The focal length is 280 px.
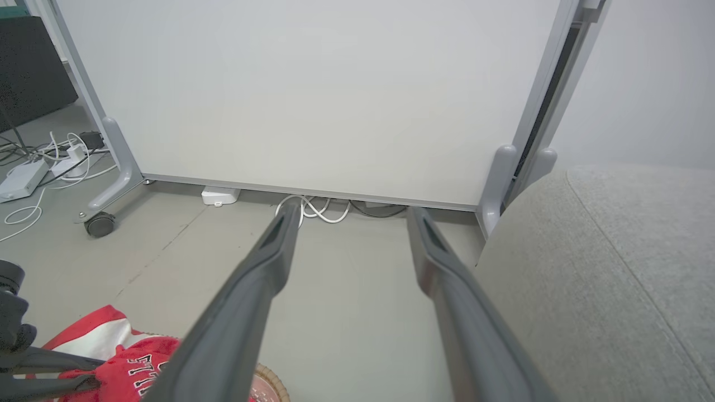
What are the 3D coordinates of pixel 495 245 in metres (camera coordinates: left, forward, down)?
(-0.192, 0.371, 0.063)

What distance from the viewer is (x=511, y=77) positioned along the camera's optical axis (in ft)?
1.616

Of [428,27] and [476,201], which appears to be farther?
[476,201]

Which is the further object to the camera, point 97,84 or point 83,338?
point 97,84

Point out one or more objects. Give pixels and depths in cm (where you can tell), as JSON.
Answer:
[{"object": "white cable", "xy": [313, 209]}, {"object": "caster", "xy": [100, 225], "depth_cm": 66.4}]

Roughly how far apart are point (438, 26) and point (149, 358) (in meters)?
0.601

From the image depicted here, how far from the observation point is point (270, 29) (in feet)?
1.660

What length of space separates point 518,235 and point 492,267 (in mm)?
67

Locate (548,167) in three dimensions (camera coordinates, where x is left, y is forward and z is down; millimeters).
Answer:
(-413, 574, -67)

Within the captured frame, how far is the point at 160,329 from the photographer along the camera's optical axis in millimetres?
489

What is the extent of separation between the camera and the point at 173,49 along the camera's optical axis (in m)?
0.554

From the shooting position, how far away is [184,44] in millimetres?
545

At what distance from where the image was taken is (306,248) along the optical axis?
0.660 meters

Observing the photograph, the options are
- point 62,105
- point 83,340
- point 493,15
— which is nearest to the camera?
point 83,340

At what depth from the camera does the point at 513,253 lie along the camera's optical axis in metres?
0.312

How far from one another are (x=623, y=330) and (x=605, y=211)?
11.3 cm

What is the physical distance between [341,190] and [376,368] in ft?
1.323

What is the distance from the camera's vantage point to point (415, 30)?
0.474m
